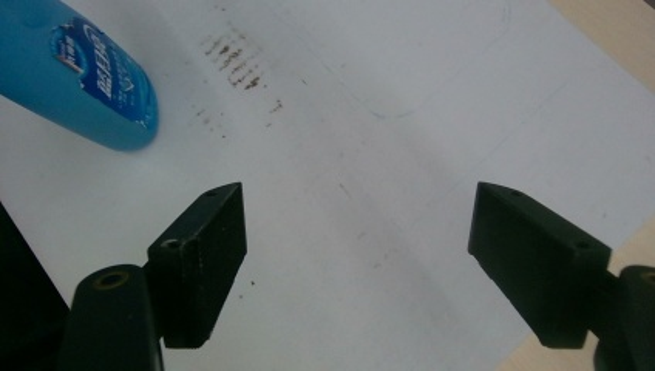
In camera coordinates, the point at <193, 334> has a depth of 7.2 centimeters.
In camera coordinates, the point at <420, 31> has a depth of 31.4 centimeters.
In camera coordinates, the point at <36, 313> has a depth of 27.9 centimeters.
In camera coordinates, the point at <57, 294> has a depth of 27.9 centimeters.
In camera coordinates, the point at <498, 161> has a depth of 28.7 centimeters.
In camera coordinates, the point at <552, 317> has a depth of 7.2 centimeters.
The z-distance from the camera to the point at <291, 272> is 27.4 centimeters.
